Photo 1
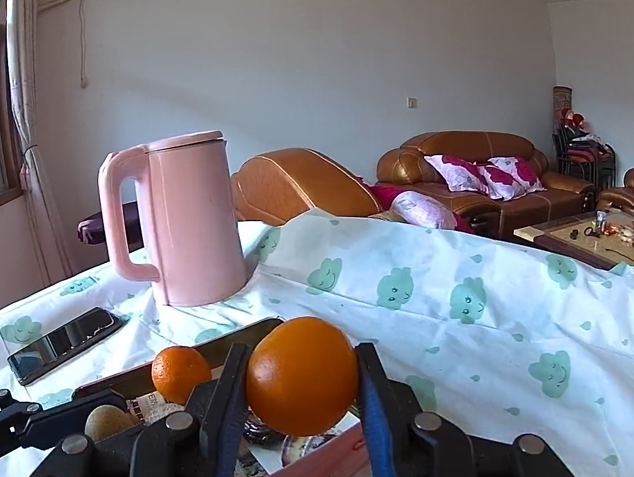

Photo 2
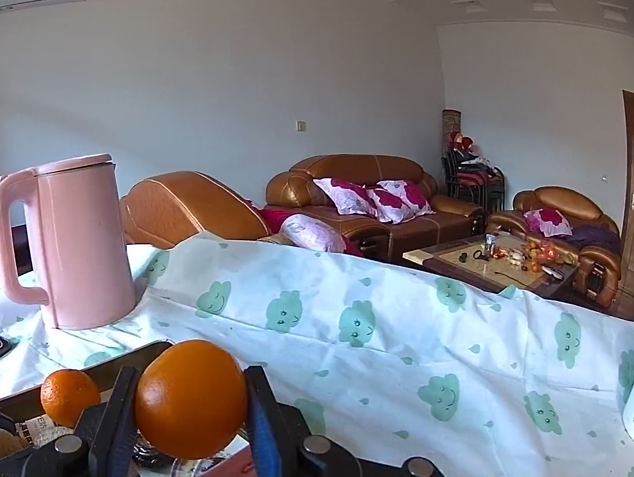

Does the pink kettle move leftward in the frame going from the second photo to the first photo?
No.
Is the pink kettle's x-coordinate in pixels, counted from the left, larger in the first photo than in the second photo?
Yes.
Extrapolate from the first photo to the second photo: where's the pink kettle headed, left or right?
Left.
